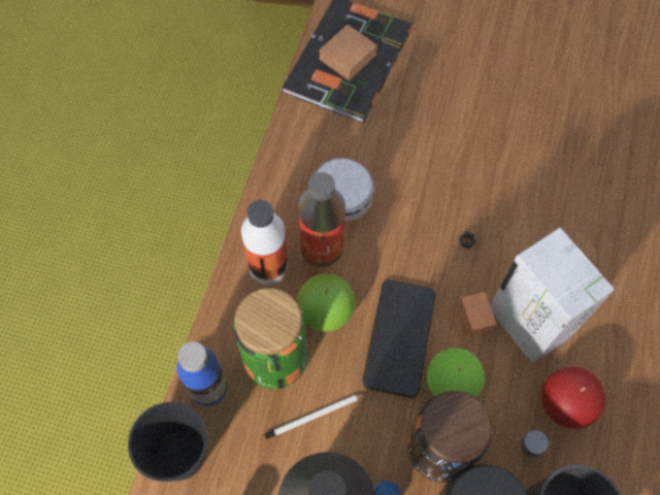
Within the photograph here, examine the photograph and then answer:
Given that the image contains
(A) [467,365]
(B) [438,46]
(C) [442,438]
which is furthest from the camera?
(B) [438,46]

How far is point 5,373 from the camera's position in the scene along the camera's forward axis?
177.6cm

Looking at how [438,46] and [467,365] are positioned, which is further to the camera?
[438,46]

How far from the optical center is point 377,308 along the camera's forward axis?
3.334ft

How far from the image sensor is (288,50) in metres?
2.158

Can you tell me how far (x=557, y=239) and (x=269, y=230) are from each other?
0.327 m

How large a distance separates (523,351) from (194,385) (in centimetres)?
41.3

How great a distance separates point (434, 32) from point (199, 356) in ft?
2.125

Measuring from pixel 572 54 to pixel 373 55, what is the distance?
0.305 metres

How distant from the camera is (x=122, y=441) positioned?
1.715 m

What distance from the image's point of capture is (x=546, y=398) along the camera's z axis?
934mm

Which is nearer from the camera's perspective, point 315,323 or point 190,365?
point 190,365

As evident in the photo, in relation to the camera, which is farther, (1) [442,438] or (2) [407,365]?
(2) [407,365]

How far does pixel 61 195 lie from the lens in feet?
6.445

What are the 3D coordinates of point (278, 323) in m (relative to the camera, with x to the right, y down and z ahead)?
(-0.055, 0.082, 0.853)

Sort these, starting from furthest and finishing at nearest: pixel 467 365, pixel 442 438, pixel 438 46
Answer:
1. pixel 438 46
2. pixel 467 365
3. pixel 442 438

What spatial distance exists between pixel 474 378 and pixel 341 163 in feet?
1.124

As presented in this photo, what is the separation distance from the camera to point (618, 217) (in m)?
1.084

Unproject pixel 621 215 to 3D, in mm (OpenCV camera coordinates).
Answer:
(401, -45, 1085)

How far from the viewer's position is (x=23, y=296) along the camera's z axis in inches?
72.94

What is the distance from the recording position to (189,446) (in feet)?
3.103

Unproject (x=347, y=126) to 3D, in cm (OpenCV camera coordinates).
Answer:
(2.5, -17.5, 114.1)

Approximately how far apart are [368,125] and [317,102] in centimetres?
8.3
